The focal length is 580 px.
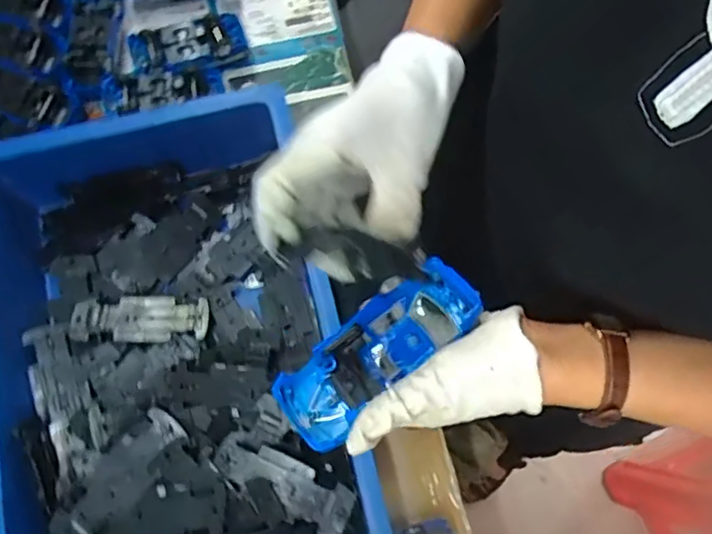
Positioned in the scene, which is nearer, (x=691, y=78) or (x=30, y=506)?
(x=691, y=78)

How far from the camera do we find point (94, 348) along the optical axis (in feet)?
1.84

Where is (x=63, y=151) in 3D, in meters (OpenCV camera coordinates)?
(-0.281, -0.111, 0.559)

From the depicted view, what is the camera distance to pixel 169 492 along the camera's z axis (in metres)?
0.51

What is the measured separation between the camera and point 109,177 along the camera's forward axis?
627mm

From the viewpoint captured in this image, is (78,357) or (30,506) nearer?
(30,506)

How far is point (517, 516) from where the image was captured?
1.25m

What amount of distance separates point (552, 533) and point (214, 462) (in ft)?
3.25

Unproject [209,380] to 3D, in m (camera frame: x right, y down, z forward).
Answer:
(-0.138, 0.107, 0.554)

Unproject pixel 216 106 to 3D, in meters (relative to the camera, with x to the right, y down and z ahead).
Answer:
(-0.134, -0.155, 0.562)

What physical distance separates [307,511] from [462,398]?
0.24 m

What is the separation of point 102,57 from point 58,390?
371mm

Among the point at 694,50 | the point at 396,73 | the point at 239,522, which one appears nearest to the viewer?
the point at 694,50

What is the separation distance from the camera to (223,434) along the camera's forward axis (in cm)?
53.0

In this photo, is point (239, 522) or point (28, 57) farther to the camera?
point (28, 57)

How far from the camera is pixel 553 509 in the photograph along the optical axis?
4.095 feet

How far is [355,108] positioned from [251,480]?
334 millimetres

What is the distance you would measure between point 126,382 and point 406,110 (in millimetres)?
394

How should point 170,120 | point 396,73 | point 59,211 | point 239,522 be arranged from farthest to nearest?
point 59,211 → point 170,120 → point 239,522 → point 396,73

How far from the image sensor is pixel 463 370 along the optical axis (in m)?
0.32

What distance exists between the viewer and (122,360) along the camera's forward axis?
0.56 m

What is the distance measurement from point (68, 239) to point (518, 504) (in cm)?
105.4

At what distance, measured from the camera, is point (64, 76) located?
0.65 meters
